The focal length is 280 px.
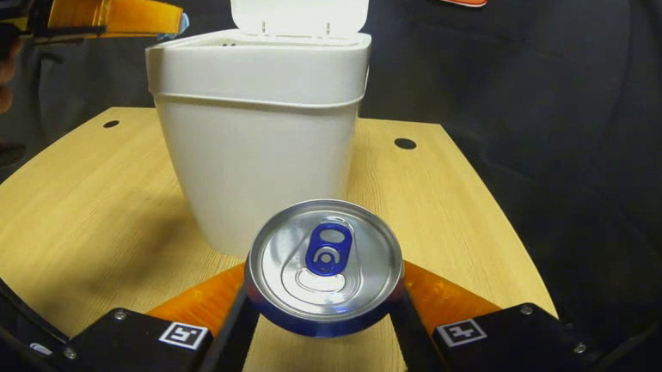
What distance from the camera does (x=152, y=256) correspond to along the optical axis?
1.006 ft

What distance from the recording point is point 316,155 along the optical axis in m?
0.223

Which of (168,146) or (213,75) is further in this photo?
(168,146)

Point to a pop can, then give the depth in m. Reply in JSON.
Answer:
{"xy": [325, 263], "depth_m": 0.102}

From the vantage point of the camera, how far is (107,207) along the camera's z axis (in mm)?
358

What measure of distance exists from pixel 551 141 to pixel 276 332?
0.774 m

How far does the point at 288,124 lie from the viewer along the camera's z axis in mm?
196

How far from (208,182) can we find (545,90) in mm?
746

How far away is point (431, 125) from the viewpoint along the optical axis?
67.6 cm

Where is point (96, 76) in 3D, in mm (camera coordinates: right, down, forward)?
(-762, -360, 574)

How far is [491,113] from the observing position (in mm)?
597

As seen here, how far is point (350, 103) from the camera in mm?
195

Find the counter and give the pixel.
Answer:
(67, 216)

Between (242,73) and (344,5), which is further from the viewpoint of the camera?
(344,5)

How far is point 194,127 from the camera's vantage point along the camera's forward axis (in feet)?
0.661

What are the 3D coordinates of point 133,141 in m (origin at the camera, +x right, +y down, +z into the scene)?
(-0.474, -0.102, 0.529)

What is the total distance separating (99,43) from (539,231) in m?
1.541

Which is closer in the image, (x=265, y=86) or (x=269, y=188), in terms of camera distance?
(x=265, y=86)

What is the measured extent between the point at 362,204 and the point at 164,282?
1.051 ft
